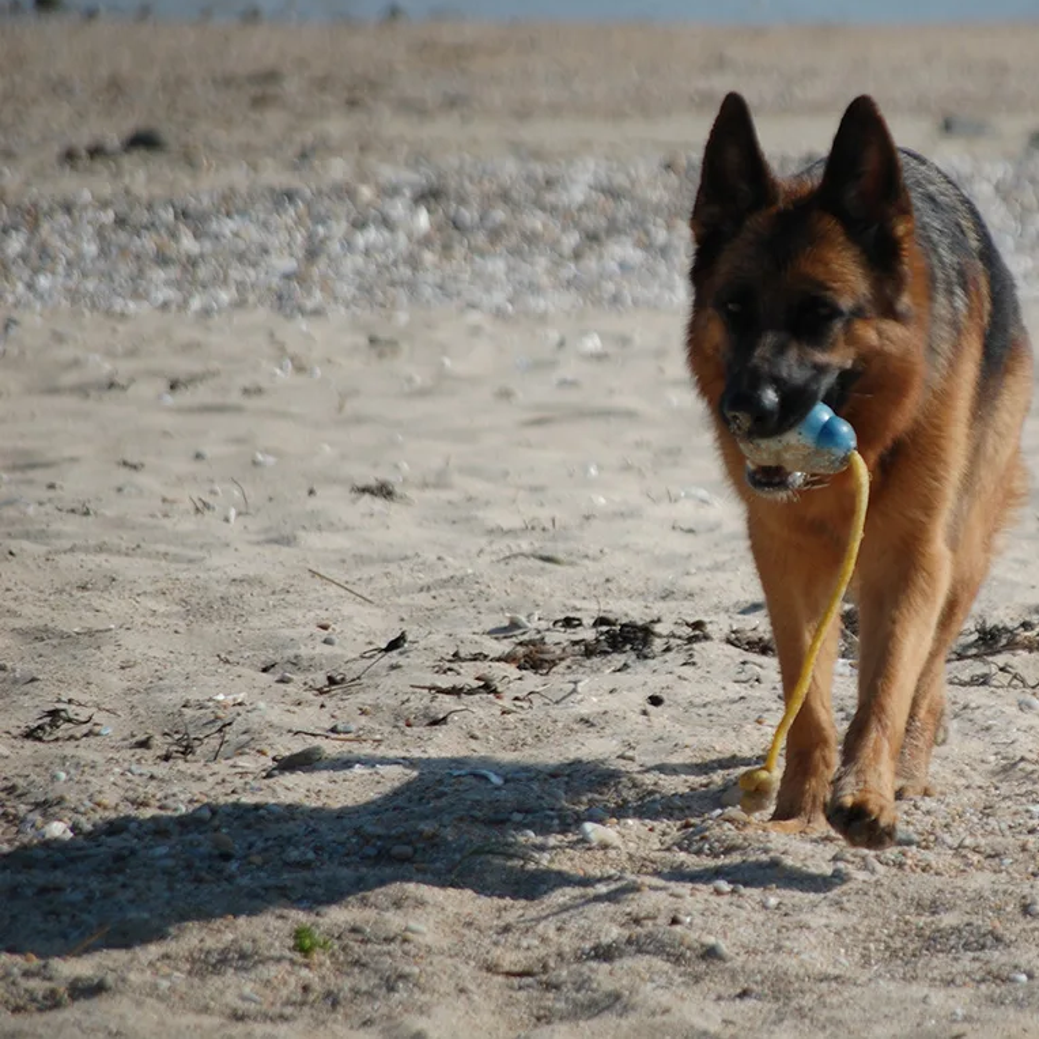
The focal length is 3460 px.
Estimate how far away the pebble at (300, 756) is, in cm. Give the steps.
Endpoints: (274, 770), (324, 749)
Actual size ≈ 16.0 cm
Size in pixels = √((324 - 274)² + (770 - 749)²) = 54 px
Distance from the camera = focal length · actual size / size in pixels = 3460 · 16.0 / 54 = 1025.2 cm
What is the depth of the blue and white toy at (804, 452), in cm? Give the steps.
Endpoints: (748, 472), (850, 424)
Actual size ≈ 30.5 cm
Size in pixels = √((850 - 748)² + (472 - 424)²) = 113 px
Distance from the camera = focal length · actual size / size in pixels = 3460 · 30.5 / 113 = 933.9 cm
